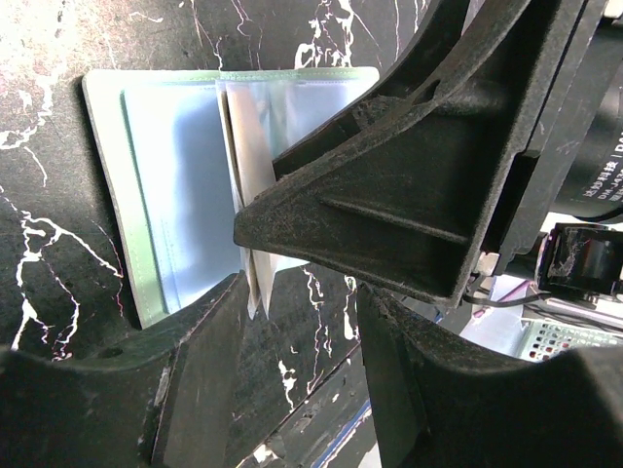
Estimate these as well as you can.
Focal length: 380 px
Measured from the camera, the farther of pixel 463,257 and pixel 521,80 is pixel 463,257.
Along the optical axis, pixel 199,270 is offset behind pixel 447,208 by 5.7 cm.
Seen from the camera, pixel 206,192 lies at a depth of 17.3 cm.
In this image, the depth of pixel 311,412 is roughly 27.2 cm.
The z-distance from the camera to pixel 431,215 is 12.2 cm.
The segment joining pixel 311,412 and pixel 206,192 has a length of 18.4 cm.
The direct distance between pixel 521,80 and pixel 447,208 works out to 4.0 cm.
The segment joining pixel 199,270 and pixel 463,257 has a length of 11.5 cm.
